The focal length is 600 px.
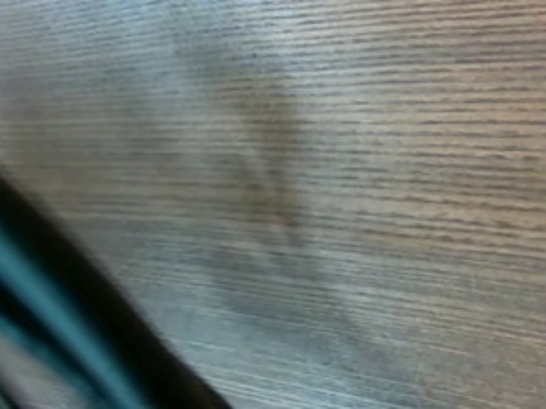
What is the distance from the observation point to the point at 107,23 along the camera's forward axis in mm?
224

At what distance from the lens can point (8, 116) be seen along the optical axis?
25.7 centimetres

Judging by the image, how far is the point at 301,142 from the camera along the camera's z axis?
19.5 centimetres

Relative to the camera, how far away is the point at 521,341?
171mm

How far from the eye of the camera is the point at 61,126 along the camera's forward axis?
24.4 cm

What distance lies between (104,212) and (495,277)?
5.90 inches

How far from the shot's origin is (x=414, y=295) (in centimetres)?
18.5

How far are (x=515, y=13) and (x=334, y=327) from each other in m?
0.11

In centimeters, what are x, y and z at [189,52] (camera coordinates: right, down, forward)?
(-2.8, -5.2, 21.0)

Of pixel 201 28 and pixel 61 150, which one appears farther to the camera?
pixel 61 150

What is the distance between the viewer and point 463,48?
16.7 cm

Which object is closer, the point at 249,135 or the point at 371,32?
the point at 371,32

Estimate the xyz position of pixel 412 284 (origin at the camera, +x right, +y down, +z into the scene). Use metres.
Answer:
(0.044, 0.025, 0.185)

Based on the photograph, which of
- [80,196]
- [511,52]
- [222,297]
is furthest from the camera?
[80,196]

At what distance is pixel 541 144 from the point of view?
0.16m

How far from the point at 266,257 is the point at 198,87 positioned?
0.06 metres

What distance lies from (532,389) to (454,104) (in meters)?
0.09

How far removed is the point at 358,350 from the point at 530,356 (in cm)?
5.4

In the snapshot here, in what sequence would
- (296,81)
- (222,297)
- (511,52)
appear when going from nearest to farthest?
(511,52) < (296,81) < (222,297)

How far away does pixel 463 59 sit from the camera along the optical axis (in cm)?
16.8

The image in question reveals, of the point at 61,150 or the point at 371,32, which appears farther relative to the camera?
the point at 61,150

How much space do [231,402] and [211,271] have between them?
2.05 inches

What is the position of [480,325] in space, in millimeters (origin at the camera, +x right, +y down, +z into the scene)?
(63, 36, 176)
